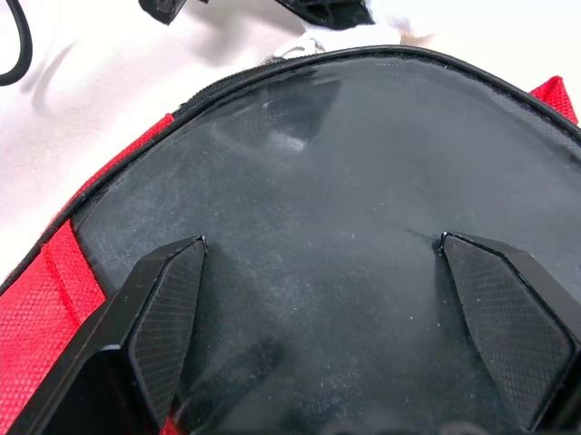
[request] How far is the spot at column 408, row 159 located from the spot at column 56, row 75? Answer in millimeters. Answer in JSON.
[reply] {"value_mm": 194}
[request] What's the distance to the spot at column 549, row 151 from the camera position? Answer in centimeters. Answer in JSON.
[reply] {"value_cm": 12.1}
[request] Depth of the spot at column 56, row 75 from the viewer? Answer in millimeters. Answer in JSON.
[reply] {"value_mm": 196}
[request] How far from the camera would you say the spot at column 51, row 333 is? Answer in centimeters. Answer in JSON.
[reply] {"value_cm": 8.9}
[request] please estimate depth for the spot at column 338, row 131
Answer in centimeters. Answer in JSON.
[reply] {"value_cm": 12.4}
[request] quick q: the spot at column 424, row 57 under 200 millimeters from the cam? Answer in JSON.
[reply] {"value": true}
